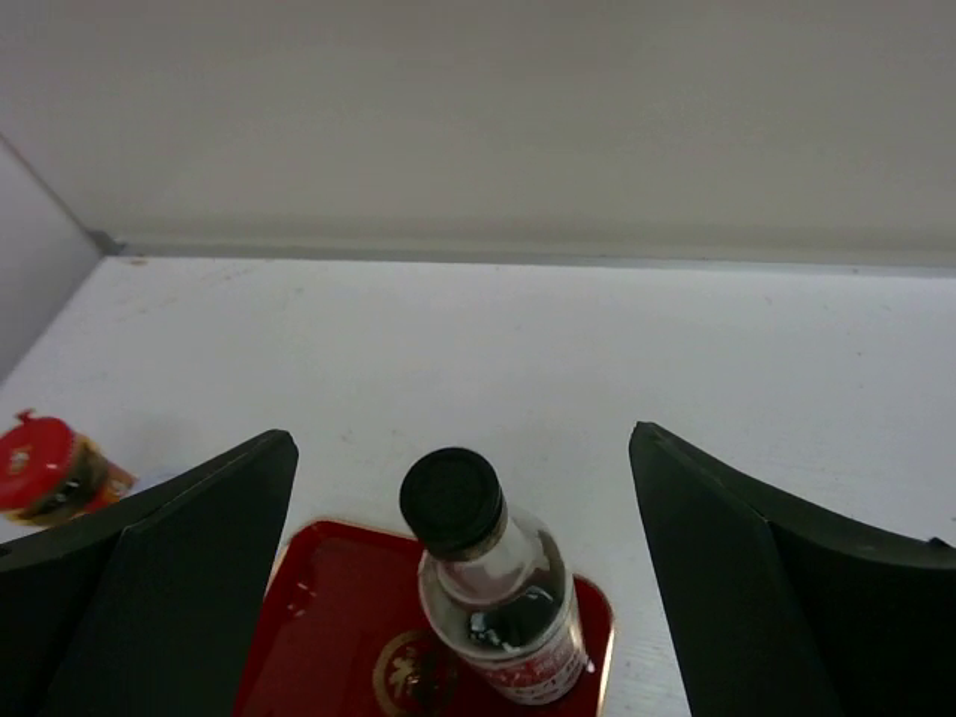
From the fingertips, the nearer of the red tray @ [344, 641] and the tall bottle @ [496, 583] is the tall bottle.
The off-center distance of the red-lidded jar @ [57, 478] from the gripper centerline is 26.4 cm left.
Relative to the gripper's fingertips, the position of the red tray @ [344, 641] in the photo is lower.
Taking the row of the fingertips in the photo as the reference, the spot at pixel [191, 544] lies below it.
